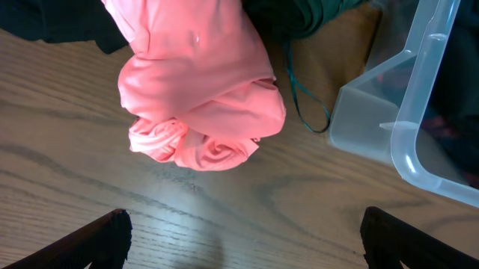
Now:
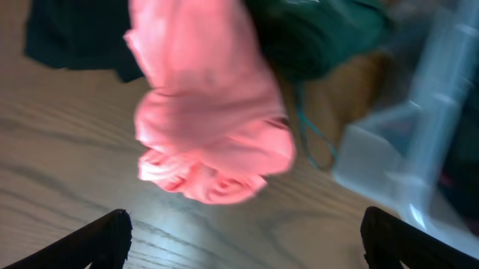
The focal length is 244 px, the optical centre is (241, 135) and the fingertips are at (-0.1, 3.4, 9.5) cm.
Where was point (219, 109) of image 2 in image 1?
[205, 71]
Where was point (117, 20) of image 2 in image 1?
out of view
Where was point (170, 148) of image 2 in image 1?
[156, 114]
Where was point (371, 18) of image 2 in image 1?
out of view
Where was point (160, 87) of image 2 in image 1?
[141, 52]
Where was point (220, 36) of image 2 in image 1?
out of view
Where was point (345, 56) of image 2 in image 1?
[337, 10]
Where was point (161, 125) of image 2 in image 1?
[144, 90]
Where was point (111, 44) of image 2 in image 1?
[85, 10]
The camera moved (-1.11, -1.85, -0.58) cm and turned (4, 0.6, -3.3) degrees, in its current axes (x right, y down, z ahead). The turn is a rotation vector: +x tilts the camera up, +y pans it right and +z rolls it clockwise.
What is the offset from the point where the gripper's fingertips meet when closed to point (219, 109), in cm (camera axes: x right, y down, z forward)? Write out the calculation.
Same point in image 1: (205, 71)
Lens distortion: small
Without the rotation = (205, 71) rotated by (-4, -0.6, 3.3) degrees = (206, 87)
Shift in y = 87 - 109 = -22 px
Pixels from centre = 87 - 135 = -48 px
Depth = (focal length · move down - pixels from centre · move ahead) / shift = (244 · (-1.85) - (-48) · (-0.58)) / (-22) = (-451.4 - 27.84) / (-22) = -479.24 / (-22) = 21.8 cm
Right of the camera = (x - centre x) · depth / focal length = (219 - 241) · 21.8 / 244 = -2.0 cm
Down from the camera = (y - centre y) · depth / focal length = (109 - 135) · 21.8 / 244 = -2.3 cm
Offset = (right, down, depth) - fingertips = (-2.0, -2.3, 21.8) - (-0.1, 3.4, 9.5) = (-1.9, -5.7, 12.3) cm
Between the fingers? no
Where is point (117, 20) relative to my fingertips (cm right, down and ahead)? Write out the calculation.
Same point in image 1: out of view, so can't triangulate
Estimated depth ≈ 21.5 cm
Right of the camera ≈ -11.1 cm
Down from the camera ≈ -10.2 cm
Offset = (right, down, depth) - fingertips = (-11.1, -10.2, 21.5) - (-0.1, 3.4, 9.5) = (-11.0, -13.6, 12.0) cm
Between the fingers? no
